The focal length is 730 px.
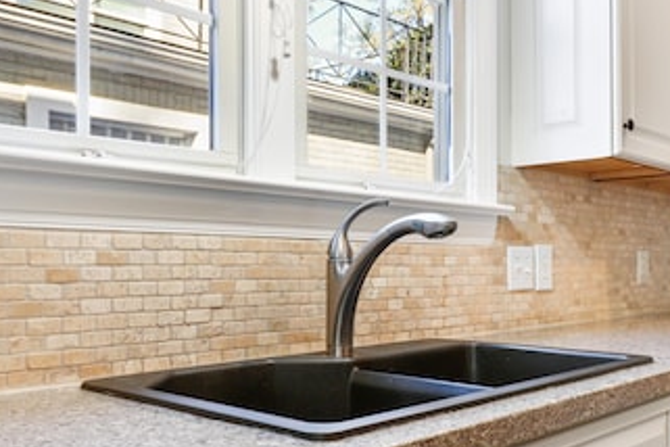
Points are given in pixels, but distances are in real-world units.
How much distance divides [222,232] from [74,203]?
0.88ft

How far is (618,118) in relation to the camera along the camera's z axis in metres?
1.85

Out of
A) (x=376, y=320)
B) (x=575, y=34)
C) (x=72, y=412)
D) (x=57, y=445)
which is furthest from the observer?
(x=575, y=34)

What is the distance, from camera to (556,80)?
77.3 inches

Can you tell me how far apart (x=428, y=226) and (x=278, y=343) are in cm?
43

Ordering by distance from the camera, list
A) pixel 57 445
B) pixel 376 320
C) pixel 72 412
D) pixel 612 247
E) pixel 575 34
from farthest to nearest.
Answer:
1. pixel 612 247
2. pixel 575 34
3. pixel 376 320
4. pixel 72 412
5. pixel 57 445

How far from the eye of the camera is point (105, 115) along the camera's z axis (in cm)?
138

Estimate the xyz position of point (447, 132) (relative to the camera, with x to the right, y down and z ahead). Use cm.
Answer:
(30, -24, 195)

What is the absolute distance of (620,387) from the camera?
1.09 meters

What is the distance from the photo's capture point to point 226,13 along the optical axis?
1505 mm

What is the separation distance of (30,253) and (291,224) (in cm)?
49

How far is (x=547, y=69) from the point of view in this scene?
198 centimetres

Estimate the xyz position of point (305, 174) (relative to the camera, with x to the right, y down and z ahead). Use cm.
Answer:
(-6, -10, 159)

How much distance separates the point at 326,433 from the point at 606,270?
180cm

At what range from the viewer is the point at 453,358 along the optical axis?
5.36 feet

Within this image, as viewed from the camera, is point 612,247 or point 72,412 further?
point 612,247

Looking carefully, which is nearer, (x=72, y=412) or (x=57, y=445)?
(x=57, y=445)

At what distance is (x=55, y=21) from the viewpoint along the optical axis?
4.35 feet

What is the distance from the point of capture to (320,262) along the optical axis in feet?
4.99

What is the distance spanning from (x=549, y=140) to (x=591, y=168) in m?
0.20

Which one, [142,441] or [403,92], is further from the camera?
[403,92]

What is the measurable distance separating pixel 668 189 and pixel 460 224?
121cm

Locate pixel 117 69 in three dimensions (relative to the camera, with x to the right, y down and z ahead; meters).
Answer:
(-0.38, -0.27, 1.40)
